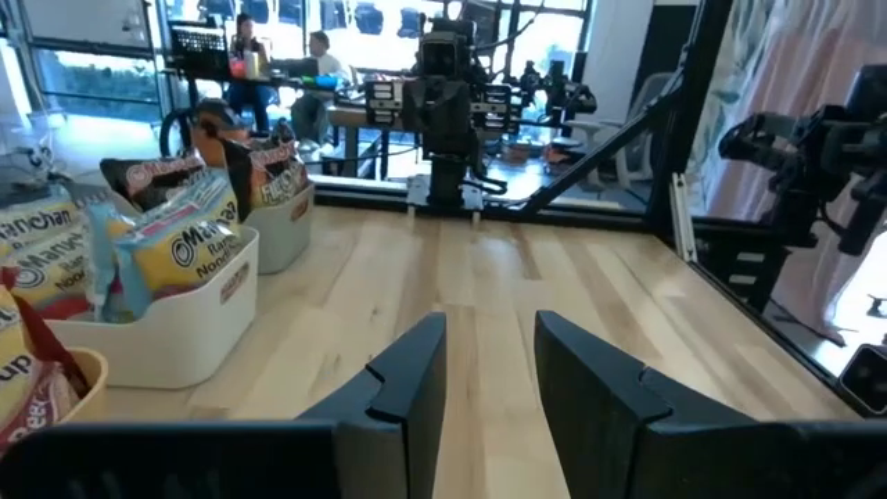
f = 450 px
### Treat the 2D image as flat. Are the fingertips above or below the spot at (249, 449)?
above

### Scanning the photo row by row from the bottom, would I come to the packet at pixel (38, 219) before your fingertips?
no

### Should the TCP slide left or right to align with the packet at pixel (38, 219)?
left

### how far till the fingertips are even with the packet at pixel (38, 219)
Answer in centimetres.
26.1

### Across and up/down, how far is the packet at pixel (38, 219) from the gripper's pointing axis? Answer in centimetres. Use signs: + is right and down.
(-35.3, 4.5)

